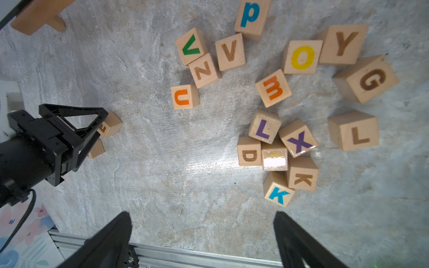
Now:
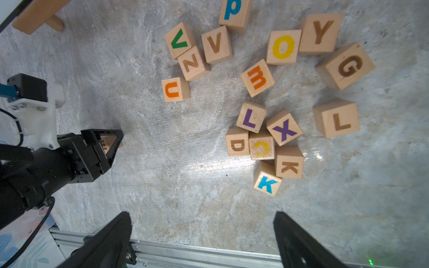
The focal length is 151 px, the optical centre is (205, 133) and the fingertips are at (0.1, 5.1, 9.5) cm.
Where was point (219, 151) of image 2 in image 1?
[228, 159]
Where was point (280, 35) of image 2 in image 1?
[299, 45]
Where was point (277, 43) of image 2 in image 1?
[296, 54]
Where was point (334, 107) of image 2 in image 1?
[353, 120]
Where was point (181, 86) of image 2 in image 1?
[192, 93]
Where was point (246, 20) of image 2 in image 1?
[262, 28]
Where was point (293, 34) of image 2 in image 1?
[314, 45]
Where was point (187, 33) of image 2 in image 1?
[200, 39]
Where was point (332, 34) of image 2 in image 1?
[356, 47]
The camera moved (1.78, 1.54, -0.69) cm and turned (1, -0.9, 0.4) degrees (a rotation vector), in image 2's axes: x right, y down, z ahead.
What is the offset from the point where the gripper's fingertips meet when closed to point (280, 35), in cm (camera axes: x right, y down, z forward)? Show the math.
In image 1: (299, 45)
Lens distortion: small
Corrected for the turn = (299, 45) rotated by (-1, 0.9, -0.4) degrees = (301, 47)
Shift in x = 301 − 280 = 21 px
Pixels from centre = 301 − 205 = 96 px
Depth = (focal length × move right − pixels from centre × move ahead) ÷ shift = (151 × 1.78 − 96 × (-0.69)) ÷ 21 = (268.78 − (-66.24)) ÷ 21 = 335.02 ÷ 21 = 16.0 cm
Right of the camera ≈ 8.0 cm
Down from the camera ≈ -9.8 cm
From the fingertips = (right, down, depth) − fingertips = (8.0, -9.8, 16.0) − (0.1, 5.1, 9.5) = (7.9, -14.9, 6.5) cm
Between the fingers? no
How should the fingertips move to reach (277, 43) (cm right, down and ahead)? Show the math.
In image 1: (296, 54)
Lens distortion: small
Corrected for the turn = (296, 54) rotated by (-1, 0.9, -0.4) degrees = (298, 56)
Shift in x = 298 − 277 = 21 px
Pixels from centre = 298 − 205 = 93 px
Depth = (focal length × move right − pixels from centre × move ahead) ÷ shift = (151 × 1.78 − 93 × (-0.69)) ÷ 21 = (268.78 − (-64.17)) ÷ 21 = 332.95 ÷ 21 = 15.9 cm
Right of the camera ≈ 7.7 cm
Down from the camera ≈ -8.9 cm
From the fingertips = (right, down, depth) − fingertips = (7.7, -8.9, 15.9) − (0.1, 5.1, 9.5) = (7.6, -14.0, 6.4) cm
Between the fingers? no
